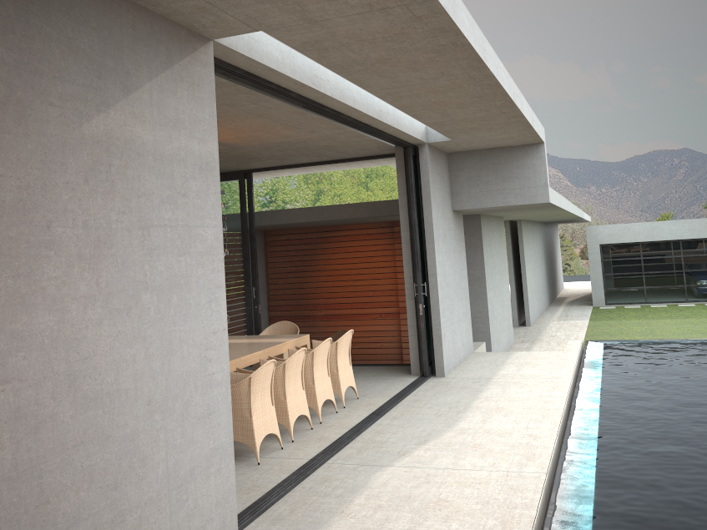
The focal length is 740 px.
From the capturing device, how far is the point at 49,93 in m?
3.24

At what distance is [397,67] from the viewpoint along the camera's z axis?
19.0 feet

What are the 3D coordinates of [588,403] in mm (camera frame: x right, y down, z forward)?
(2569, 1496, 8395)

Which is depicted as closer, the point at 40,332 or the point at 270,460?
the point at 40,332

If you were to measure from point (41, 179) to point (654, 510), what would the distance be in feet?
14.4

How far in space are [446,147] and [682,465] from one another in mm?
6062

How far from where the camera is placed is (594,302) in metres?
26.2

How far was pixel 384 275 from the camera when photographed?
15.4 meters

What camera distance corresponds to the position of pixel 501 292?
16182 millimetres

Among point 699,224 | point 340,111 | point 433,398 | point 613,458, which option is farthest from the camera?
point 699,224

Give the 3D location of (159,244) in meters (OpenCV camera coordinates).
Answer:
(-1.07, -0.11, 4.04)

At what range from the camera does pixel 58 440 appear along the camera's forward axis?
10.7ft

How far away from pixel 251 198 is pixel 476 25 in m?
7.23

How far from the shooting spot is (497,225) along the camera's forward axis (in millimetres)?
16364

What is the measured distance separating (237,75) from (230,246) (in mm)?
7014

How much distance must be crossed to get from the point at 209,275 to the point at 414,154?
6.46 m

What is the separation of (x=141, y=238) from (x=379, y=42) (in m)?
2.25

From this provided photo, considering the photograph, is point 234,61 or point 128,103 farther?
point 234,61

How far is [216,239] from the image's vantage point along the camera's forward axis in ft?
15.2

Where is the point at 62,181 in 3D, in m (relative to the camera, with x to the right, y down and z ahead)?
(-1.33, -0.38, 3.31)

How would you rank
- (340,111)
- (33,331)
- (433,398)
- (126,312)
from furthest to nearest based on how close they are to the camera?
1. (433,398)
2. (340,111)
3. (126,312)
4. (33,331)

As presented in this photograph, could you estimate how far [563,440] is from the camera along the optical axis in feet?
22.9

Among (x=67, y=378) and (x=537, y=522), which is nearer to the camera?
(x=67, y=378)
